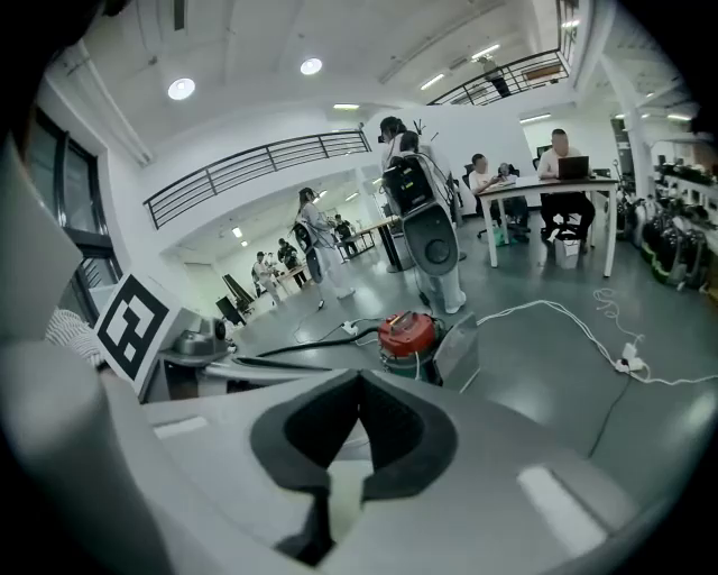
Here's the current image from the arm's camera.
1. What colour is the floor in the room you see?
Grey-green
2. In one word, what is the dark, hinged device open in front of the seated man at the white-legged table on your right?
Laptop
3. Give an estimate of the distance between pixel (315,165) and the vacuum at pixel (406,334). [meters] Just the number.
4.65
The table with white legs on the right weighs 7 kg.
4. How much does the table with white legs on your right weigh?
7 kg
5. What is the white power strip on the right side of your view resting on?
The white power strip is resting on the floor.
